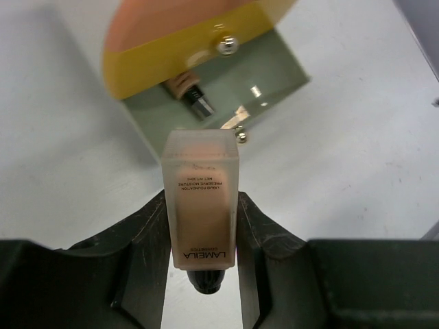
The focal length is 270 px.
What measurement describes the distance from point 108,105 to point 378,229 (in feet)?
1.501

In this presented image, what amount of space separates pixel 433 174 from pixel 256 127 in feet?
1.196

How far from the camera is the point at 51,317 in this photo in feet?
0.145

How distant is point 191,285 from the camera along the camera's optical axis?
34.2cm

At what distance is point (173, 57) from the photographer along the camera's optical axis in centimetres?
23.4

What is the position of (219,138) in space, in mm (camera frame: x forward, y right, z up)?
(122, 2, 13)

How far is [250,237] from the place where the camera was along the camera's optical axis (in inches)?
3.31

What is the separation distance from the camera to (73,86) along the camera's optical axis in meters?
0.341

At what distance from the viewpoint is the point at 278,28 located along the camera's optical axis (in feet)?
1.481

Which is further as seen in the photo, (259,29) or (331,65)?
(331,65)

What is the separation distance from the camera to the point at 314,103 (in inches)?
17.58

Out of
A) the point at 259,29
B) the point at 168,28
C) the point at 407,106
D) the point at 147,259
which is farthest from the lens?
the point at 407,106

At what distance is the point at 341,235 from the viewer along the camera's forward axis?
419mm

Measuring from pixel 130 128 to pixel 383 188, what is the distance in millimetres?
425

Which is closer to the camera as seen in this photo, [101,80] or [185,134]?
[185,134]

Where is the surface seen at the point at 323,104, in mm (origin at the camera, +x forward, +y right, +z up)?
(452, 184, 106)

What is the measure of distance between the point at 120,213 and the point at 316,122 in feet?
1.086
